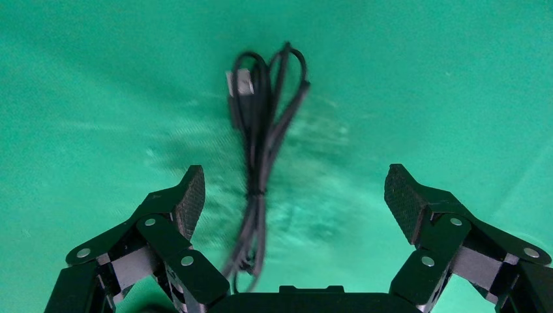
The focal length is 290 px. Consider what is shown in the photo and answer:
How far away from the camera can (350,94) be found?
0.164 meters

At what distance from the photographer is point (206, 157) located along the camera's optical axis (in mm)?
160

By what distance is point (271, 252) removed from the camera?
18.7cm

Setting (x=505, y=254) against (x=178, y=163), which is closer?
(x=505, y=254)

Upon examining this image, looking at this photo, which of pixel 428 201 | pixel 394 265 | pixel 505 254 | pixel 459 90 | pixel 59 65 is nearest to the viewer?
pixel 505 254

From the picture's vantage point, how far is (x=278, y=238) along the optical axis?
18.4 cm

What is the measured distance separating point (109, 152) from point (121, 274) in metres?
0.082

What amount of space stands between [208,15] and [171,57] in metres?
0.027

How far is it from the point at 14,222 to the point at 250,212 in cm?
12.8

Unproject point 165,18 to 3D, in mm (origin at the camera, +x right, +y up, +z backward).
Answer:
(-54, 68, -136)

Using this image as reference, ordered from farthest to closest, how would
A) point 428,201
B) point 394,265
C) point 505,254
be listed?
point 394,265 > point 428,201 > point 505,254

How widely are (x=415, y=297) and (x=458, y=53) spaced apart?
0.157m

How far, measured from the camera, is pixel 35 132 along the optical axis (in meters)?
0.141

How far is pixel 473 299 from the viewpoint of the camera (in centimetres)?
23.7

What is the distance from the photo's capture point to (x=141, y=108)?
5.76 inches

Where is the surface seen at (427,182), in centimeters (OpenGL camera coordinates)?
(10.1, -1.6, -19.2)

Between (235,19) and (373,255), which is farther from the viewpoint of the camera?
(373,255)

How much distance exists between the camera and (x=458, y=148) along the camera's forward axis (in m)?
0.188

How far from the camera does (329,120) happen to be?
0.166 m

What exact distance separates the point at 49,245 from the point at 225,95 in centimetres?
13.1

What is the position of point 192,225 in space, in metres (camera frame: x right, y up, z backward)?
(-0.037, -0.028, -0.122)

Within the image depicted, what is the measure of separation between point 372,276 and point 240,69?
6.73 inches

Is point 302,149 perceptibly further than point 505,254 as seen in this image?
Yes
